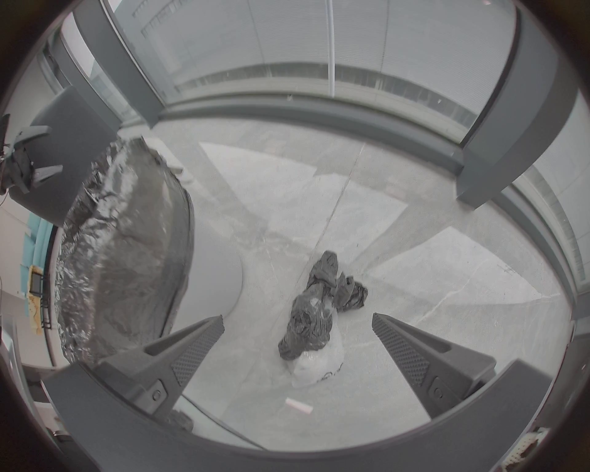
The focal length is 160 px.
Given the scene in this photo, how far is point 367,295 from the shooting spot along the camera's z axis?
0.242 m

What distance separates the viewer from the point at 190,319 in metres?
0.255

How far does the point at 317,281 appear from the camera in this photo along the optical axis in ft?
0.748

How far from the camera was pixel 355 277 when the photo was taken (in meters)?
0.256

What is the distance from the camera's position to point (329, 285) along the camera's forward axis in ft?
0.725

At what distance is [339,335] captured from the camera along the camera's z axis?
8.98 inches

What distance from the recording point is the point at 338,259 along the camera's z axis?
0.272m
